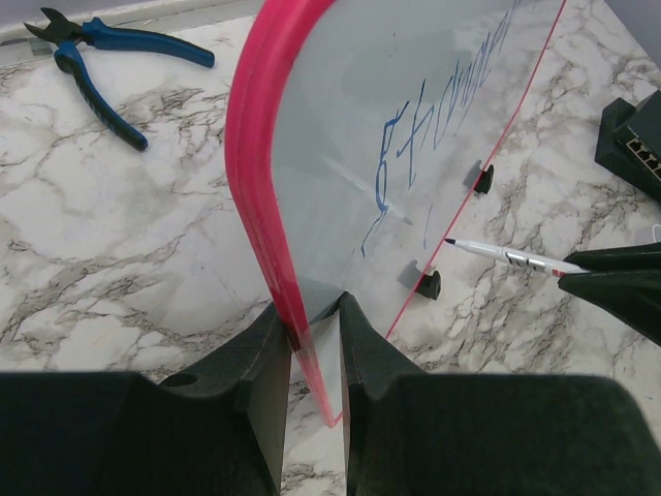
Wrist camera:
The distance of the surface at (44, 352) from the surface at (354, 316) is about 266 mm.
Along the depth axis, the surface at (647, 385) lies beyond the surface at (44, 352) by 139 mm.
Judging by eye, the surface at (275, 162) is 70 mm from the camera.
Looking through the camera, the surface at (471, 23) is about 137 mm away.
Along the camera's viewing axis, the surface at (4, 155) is 312 mm out.
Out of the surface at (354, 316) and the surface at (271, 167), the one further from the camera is the surface at (354, 316).
